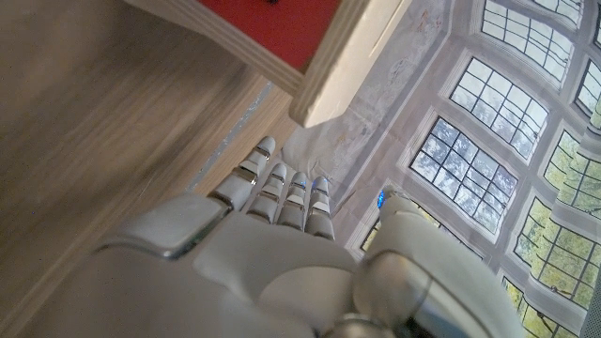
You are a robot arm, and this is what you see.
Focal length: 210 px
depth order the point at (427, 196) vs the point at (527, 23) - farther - The point at (527, 23).
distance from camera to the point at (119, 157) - 14 cm.
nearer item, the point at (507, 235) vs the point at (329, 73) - The point at (329, 73).
